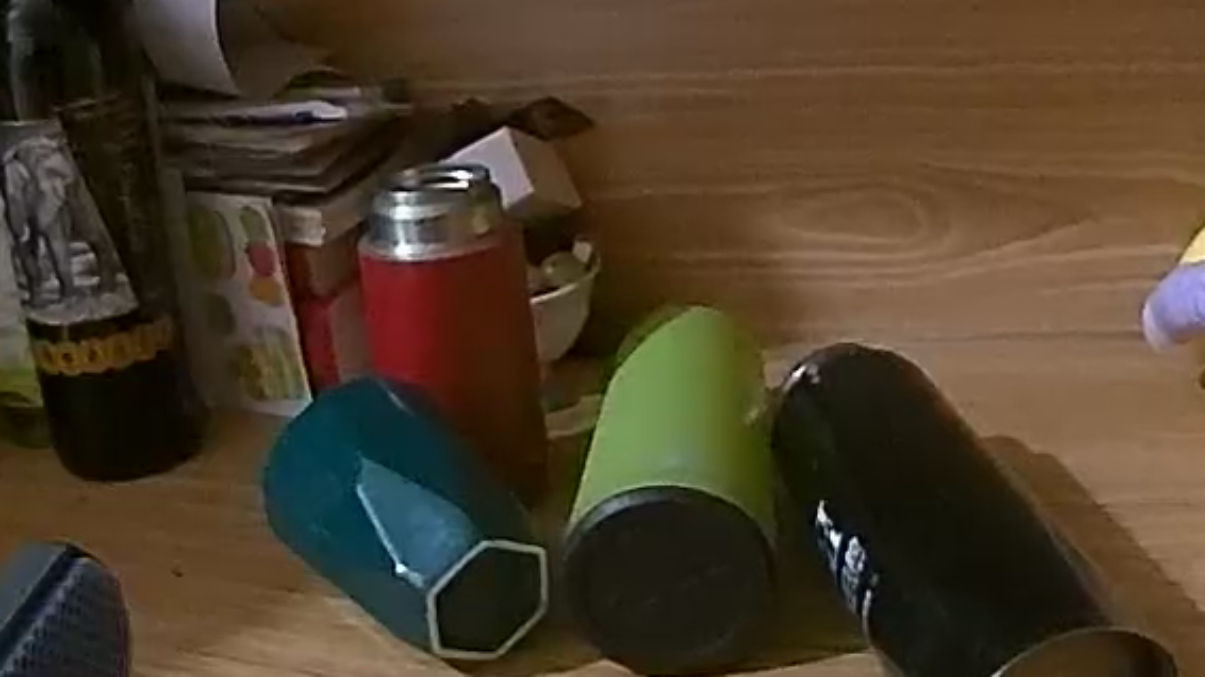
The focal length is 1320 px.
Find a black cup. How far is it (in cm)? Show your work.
Pixel: (954, 578)
Endpoints: (879, 659), (1041, 518)
Apparent size = √((1041 − 879)² + (659 − 518)²) = 215 px
Actual size ≈ 5.5 cm
Depth = focal length × actual size ÷ apparent size = 1320 × 5.5 ÷ 215 = 33.8 cm
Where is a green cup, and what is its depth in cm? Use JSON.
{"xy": [673, 484], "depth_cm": 36.3}
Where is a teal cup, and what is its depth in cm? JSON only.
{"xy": [399, 518], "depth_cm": 38.1}
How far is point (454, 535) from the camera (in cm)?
37.3
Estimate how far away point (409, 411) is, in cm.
41.5
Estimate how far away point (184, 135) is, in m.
0.544
